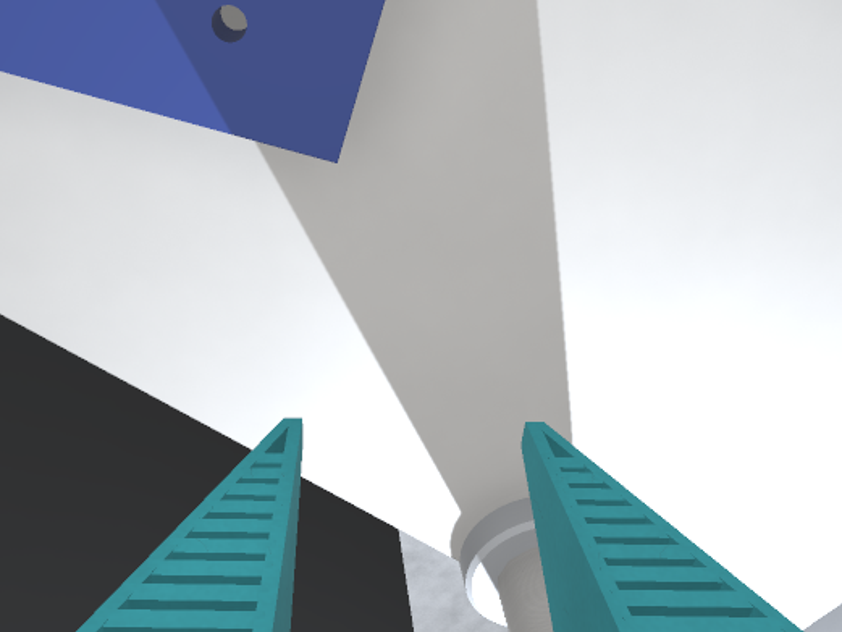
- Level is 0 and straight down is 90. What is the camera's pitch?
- roughly 60°
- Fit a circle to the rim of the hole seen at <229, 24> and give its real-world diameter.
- roughly 1.2 centimeters
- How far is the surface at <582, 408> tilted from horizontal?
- roughly 0°
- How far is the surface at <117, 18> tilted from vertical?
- roughly 90°
